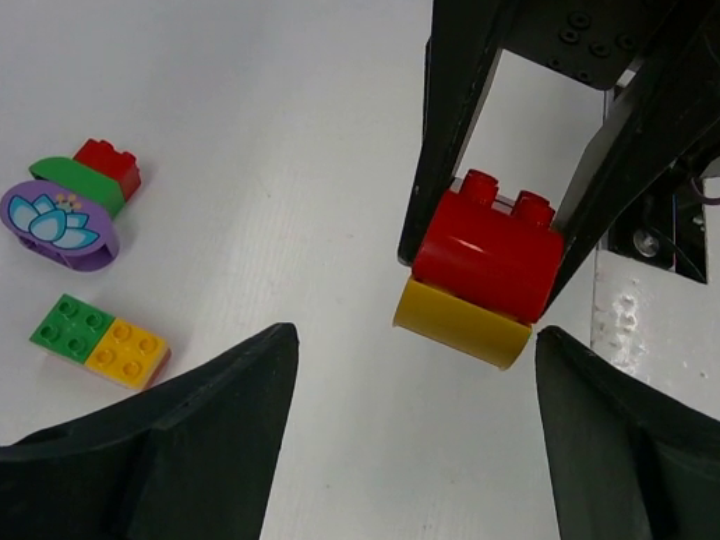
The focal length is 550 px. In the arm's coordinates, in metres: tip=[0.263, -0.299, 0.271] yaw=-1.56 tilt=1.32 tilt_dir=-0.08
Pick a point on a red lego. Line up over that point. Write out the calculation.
Red lego: pixel (491, 253)
Spot straight below the gripper: (412, 337)
Gap right in the image ≈ 0.008 m
Gap up in the image ≈ 0.011 m
Image right, in the arm's axes = (cos(yaw), sin(yaw)) = (cos(-1.56), sin(-1.56)) = (0.011, -1.000)
Image up, in the arm's axes = (-sin(yaw), cos(yaw)) = (1.000, 0.011)
Move = gap right × image right + gap up × image up = 0.008 × (0.011, -1.000) + 0.011 × (1.000, 0.011) = (0.011, -0.008) m
Goal = tip + move = (0.263, -0.299) + (0.011, -0.008) = (0.274, -0.307) m
Length of the move = √(0.011² + (-0.008)²) = 0.014 m
Lined up before the move (within 0.02 m)? 0.014 < 0.02, so yes
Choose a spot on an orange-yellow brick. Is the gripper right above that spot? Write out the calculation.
Orange-yellow brick: pixel (129, 356)
Spot straight below the gripper: (412, 337)
Gap right in the image ≈ -0.109 m
Gap up in the image ≈ 0.037 m, ignoring height (the point only appears below the landing spot because of the viewpoint)
Image right, in the arm's axes = (cos(yaw), sin(yaw)) = (cos(-1.56), sin(-1.56)) = (0.011, -1.000)
Image up, in the arm's axes = (-sin(yaw), cos(yaw)) = (1.000, 0.011)
Move = gap right × image right + gap up × image up = -0.109 × (0.011, -1.000) + 0.037 × (1.000, 0.011) = (0.036, 0.109) m
Goal = tip + move = (0.263, -0.299) + (0.036, 0.109) = (0.299, -0.190) m
Length of the move = √(0.036² + 0.109²) = 0.115 m
Lined up (within 0.02 m)? 0.115 ≥ 0.02, so no
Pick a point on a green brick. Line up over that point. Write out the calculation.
Green brick: pixel (73, 328)
Spot straight below the gripper: (412, 337)
Gap right in the image ≈ -0.139 m
Gap up in the image ≈ 0.050 m
Image right, in the arm's axes = (cos(yaw), sin(yaw)) = (cos(-1.56), sin(-1.56)) = (0.011, -1.000)
Image up, in the arm's axes = (-sin(yaw), cos(yaw)) = (1.000, 0.011)
Move = gap right × image right + gap up × image up = -0.139 × (0.011, -1.000) + 0.050 × (1.000, 0.011) = (0.048, 0.140) m
Goal = tip + move = (0.263, -0.299) + (0.048, 0.140) = (0.311, -0.159) m
Length of the move = √(0.048² + 0.140²) = 0.148 m
Lined up before the move (within 0.02 m)? 0.148 ≥ 0.02, so no
